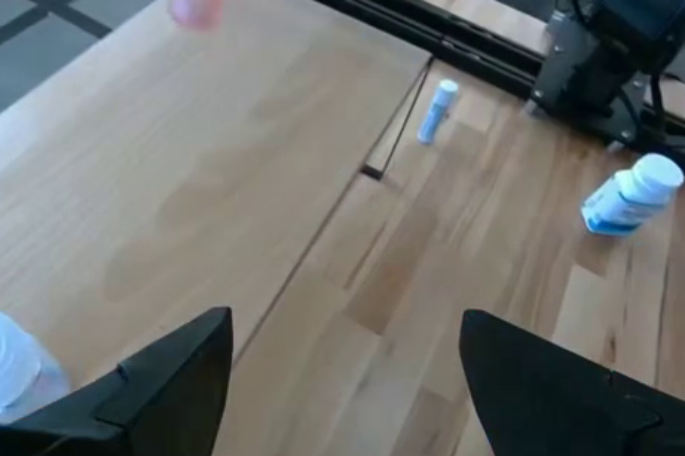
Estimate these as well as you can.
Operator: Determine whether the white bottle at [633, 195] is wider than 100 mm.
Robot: No
